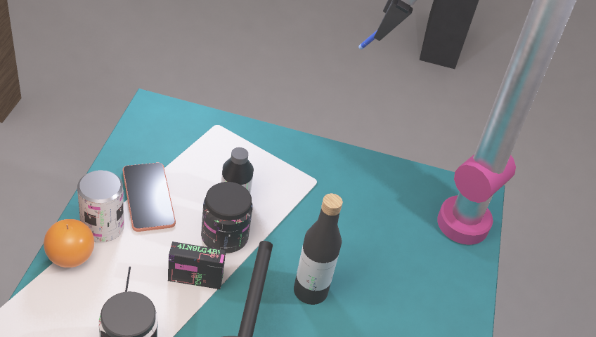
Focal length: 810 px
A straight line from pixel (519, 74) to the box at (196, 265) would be 0.60 metres long.
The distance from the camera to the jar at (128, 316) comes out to 1.19 metres.
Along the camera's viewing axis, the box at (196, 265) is 1.32 metres out.
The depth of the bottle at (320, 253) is 1.27 metres.
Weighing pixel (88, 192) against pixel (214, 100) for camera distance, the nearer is pixel (88, 192).
